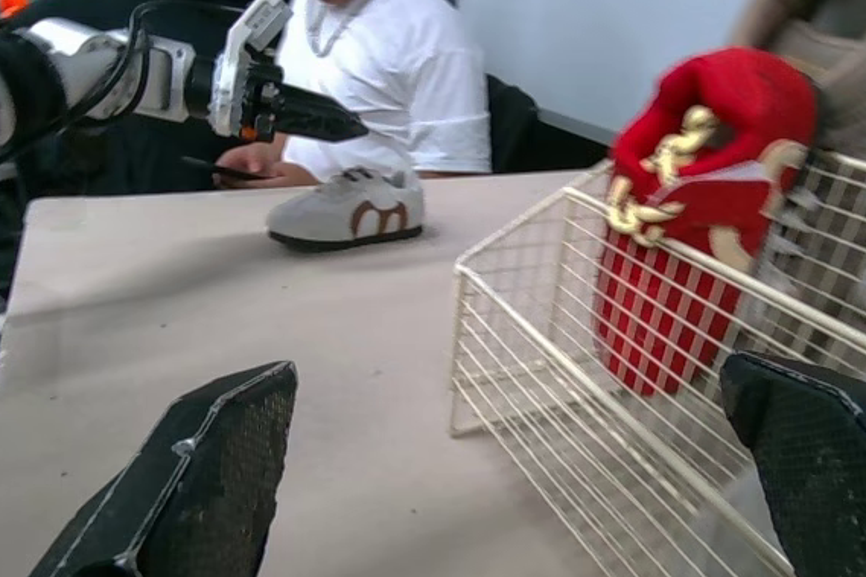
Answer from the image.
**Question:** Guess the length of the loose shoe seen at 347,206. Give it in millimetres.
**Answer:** 148 mm

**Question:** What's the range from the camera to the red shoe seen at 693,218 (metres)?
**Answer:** 0.238 m

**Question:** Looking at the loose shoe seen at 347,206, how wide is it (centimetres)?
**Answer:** 7.1 cm

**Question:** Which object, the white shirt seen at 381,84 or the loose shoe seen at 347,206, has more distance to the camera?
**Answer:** the white shirt

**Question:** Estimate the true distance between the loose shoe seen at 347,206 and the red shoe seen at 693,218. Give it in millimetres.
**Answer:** 375 mm

